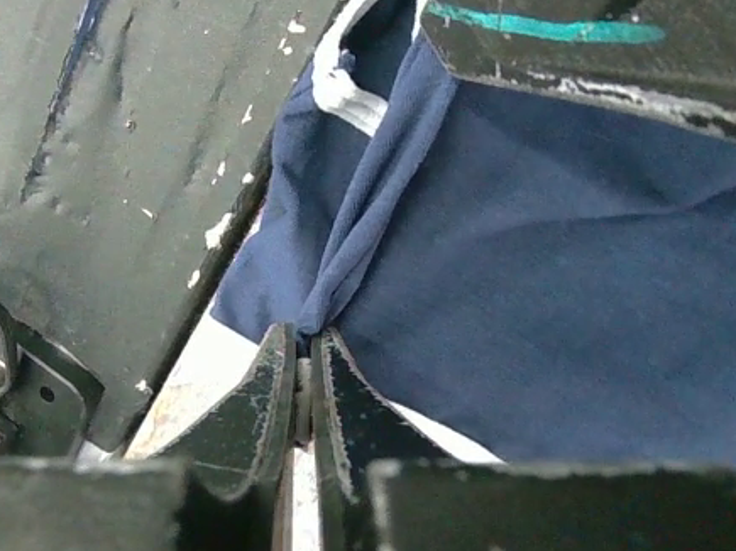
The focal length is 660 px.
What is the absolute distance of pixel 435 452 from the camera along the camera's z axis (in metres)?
0.082

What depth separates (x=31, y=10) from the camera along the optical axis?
16.9 cm

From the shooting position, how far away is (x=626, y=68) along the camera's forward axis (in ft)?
0.247

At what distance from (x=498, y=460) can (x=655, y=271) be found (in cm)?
6.3

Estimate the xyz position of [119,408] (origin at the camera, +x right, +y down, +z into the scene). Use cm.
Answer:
(-8.3, 4.4, 21.5)

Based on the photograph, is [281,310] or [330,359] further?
[281,310]

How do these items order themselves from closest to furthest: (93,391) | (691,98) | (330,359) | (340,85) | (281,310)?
1. (691,98)
2. (330,359)
3. (340,85)
4. (281,310)
5. (93,391)

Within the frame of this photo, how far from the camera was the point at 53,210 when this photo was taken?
192 mm

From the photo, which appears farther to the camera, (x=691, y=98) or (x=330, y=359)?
(x=330, y=359)

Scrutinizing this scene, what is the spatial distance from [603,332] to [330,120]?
79 millimetres

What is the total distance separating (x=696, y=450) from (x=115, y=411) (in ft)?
0.555

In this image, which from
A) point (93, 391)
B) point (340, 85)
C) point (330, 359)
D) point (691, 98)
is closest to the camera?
point (691, 98)

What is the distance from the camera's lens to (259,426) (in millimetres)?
89

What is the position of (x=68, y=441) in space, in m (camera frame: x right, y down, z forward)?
(-0.103, 0.058, 0.222)

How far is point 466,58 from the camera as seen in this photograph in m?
0.099

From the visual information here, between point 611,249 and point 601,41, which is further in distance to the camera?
point 611,249

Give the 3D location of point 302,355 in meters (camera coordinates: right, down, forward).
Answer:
(-0.013, 0.015, 0.127)

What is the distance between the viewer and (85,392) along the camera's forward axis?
0.213 m

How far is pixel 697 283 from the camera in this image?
0.146 meters

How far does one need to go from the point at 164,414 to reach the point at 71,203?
74 mm

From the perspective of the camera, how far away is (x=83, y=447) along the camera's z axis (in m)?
0.226

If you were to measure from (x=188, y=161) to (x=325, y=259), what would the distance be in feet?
0.174

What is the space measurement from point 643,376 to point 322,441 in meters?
0.096
